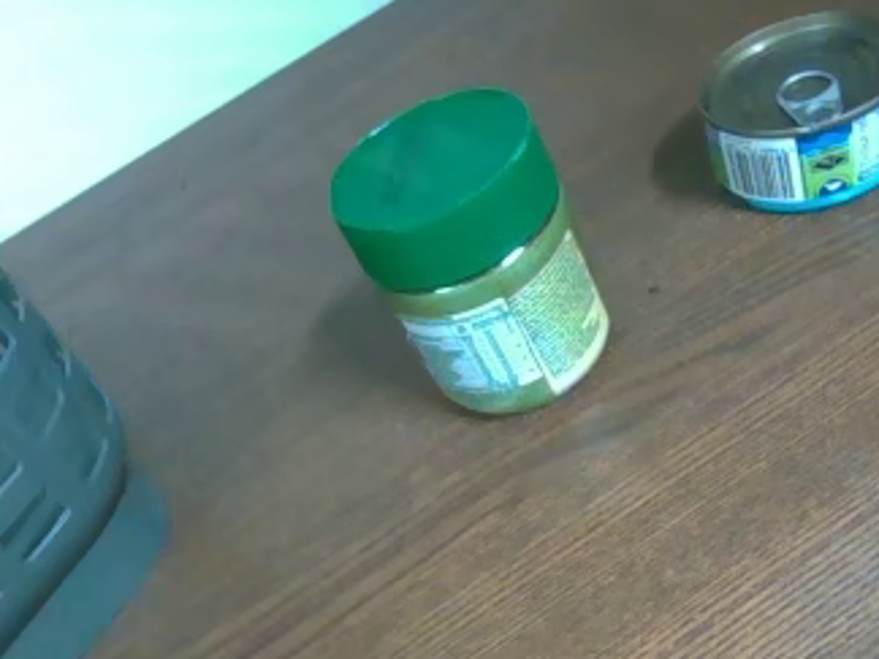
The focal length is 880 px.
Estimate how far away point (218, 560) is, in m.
0.307
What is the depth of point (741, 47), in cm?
33.2
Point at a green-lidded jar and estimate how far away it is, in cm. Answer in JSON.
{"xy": [448, 207], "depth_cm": 24.0}
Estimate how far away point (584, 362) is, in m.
0.295
